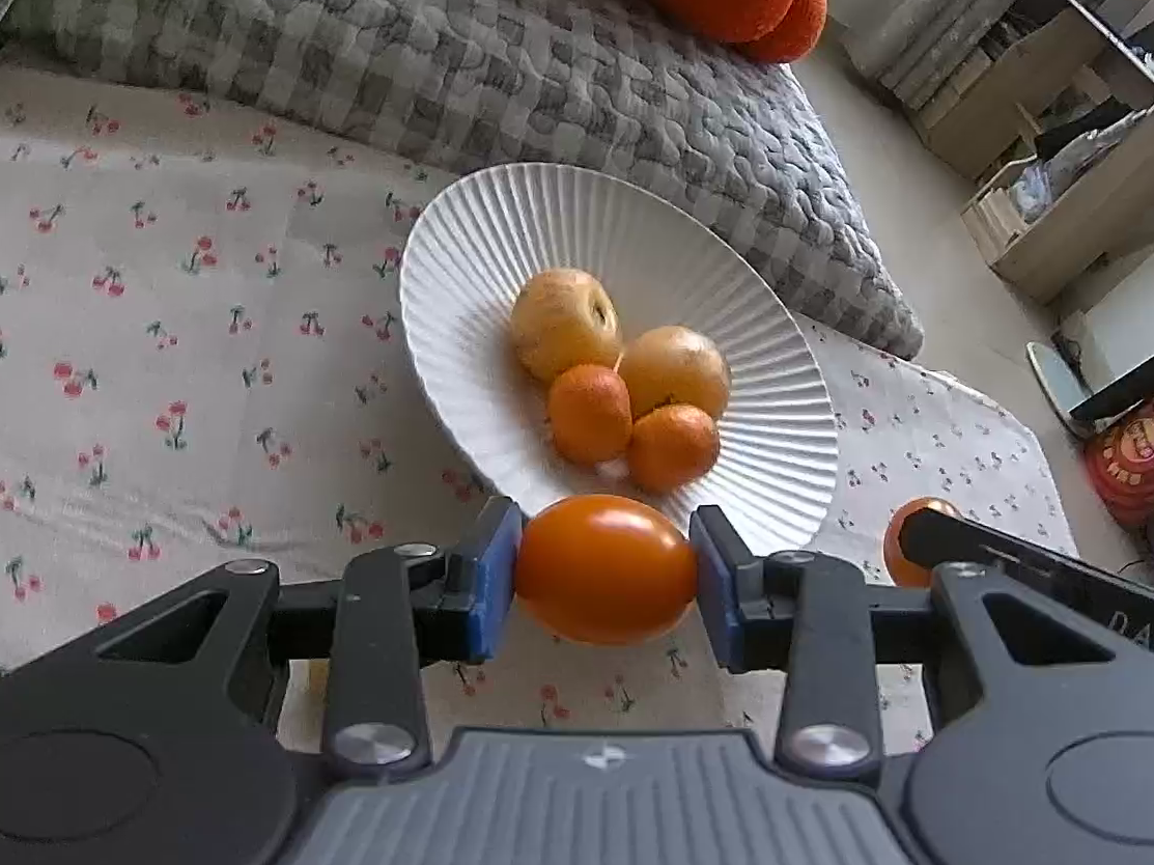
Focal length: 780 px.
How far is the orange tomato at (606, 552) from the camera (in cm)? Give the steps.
True size ≈ 2.7 cm
Edges: (602, 643), (609, 495)
Size in the image = sqrt((609 - 602)^2 + (643 - 495)^2) = 148 px
Depth = focal length * true size / size in the image = 780 * 2.7 / 148 = 14.2 cm
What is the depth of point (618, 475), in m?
0.311
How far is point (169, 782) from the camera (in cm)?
5.0
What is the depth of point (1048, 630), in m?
0.079
